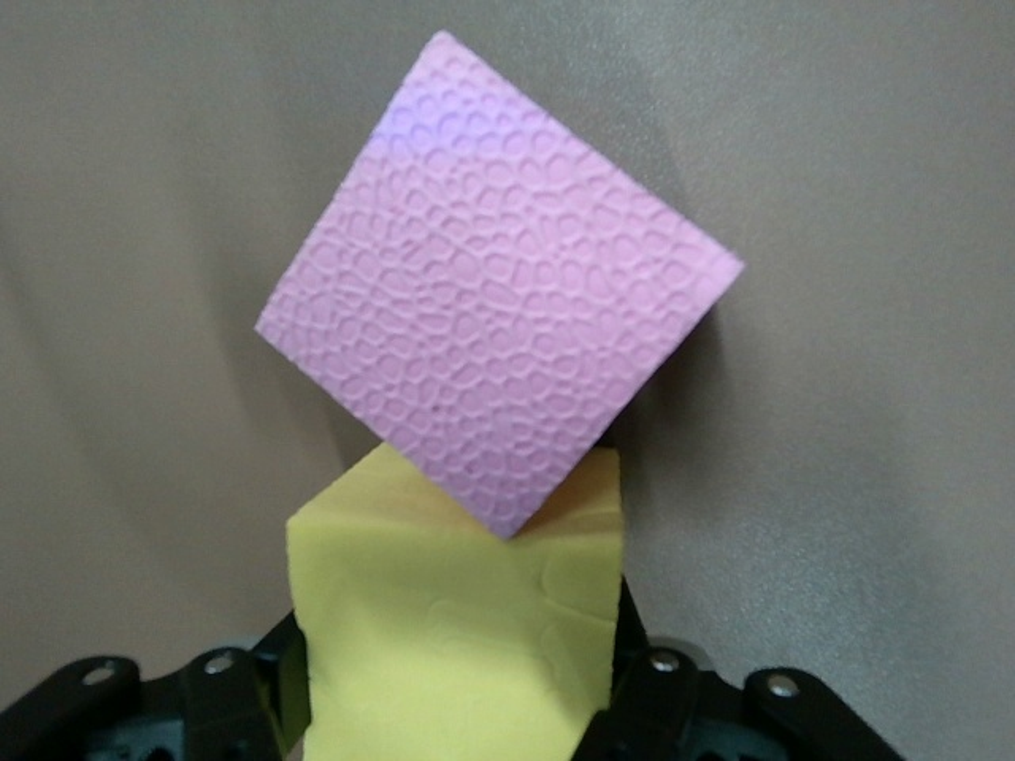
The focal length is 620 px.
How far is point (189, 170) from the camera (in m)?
0.177
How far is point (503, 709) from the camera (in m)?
0.118
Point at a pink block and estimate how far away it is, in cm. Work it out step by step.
Position in the image: (487, 289)
Endpoints: (345, 182), (625, 403)
Apparent size = √((625 − 345)² + (403 − 182)²) = 357 px
Real size ≈ 5.8 cm
Distance = focal length × real size ÷ apparent size = 620 × 5.8 ÷ 357 = 10.1 cm
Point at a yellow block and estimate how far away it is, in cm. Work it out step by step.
Position in the image: (460, 642)
Endpoints: (295, 603), (616, 603)
Apparent size = 616 − 295 = 321 px
Real size ≈ 6.2 cm
Distance = focal length × real size ÷ apparent size = 620 × 6.2 ÷ 321 = 12.0 cm
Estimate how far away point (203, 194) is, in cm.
17.8
